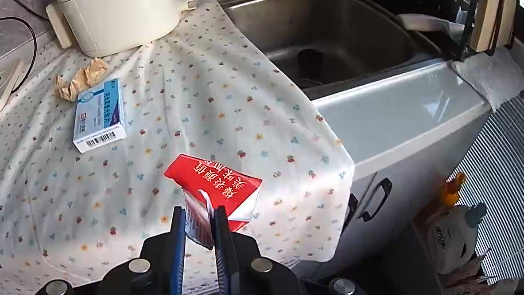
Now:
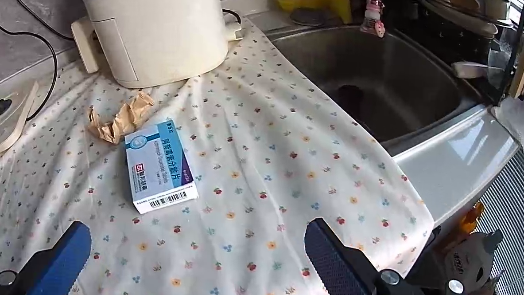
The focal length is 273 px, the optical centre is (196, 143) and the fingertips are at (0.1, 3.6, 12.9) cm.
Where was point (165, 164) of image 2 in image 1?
[102, 111]
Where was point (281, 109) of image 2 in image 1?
[210, 63]
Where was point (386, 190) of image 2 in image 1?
[296, 129]
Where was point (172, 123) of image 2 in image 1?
[116, 81]
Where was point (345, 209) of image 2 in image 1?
[248, 144]
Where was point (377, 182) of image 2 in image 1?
[288, 121]
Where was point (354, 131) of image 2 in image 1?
[274, 77]
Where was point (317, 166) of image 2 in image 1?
[230, 108]
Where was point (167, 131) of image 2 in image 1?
[110, 87]
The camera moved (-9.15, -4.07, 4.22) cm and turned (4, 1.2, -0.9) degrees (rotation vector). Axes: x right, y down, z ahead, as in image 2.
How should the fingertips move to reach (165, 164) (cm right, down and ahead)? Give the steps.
In image 1: (102, 111)
Lens distortion: too large to triangulate
Estimated depth ≈ 28.2 cm
Right of the camera = (x − centre x) × depth / focal length = (165 − 196) × 28.2 / 273 = -3.2 cm
Down from the camera = (y − centre y) × depth / focal length = (164 − 143) × 28.2 / 273 = 2.2 cm
From the fingertips = (right, down, depth) − fingertips = (-3.2, 2.2, 28.2) − (0.1, 3.6, 12.9) = (-3.3, -1.4, 15.3) cm
Between the fingers? no
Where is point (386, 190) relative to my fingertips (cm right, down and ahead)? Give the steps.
In image 1: (296, 129)
Lens distortion: too large to triangulate
Estimated depth ≈ 21.6 cm
Right of the camera ≈ 18.5 cm
Down from the camera ≈ 4.6 cm
From the fingertips = (right, down, depth) − fingertips = (18.5, 4.6, 21.6) − (0.1, 3.6, 12.9) = (18.4, 1.0, 8.7) cm
Between the fingers? no
